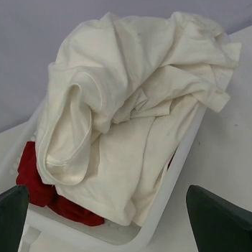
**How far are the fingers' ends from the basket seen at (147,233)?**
About 14.4 cm.

